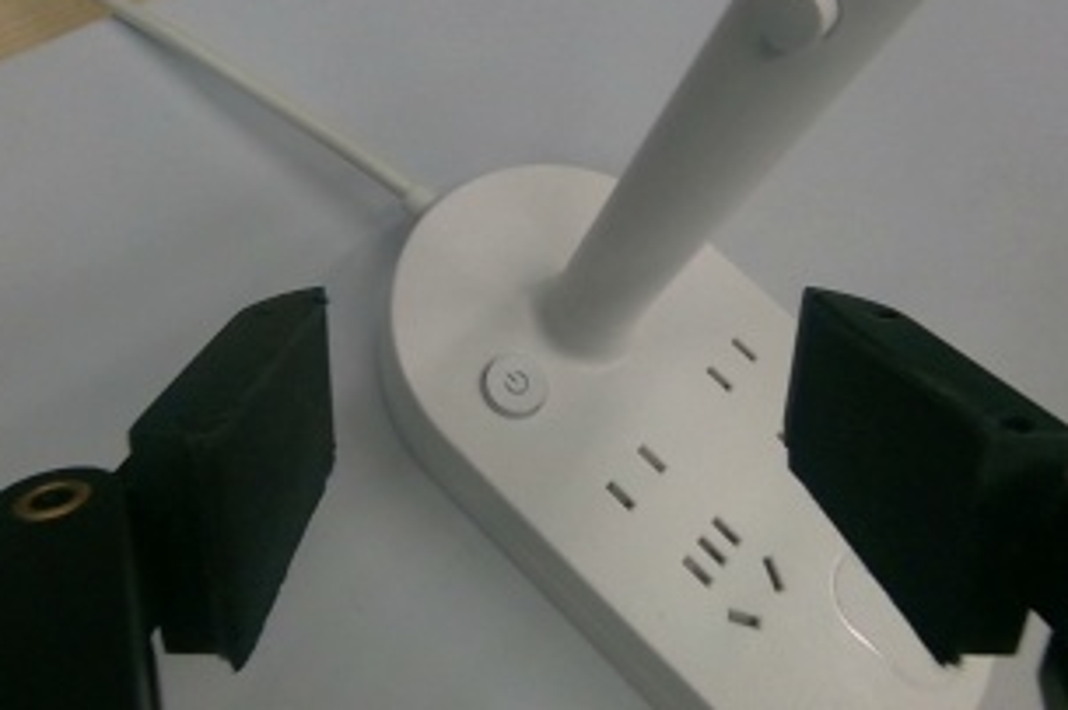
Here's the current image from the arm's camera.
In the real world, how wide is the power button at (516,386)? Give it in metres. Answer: 0.016 m
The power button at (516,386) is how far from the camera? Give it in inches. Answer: 7.3 in
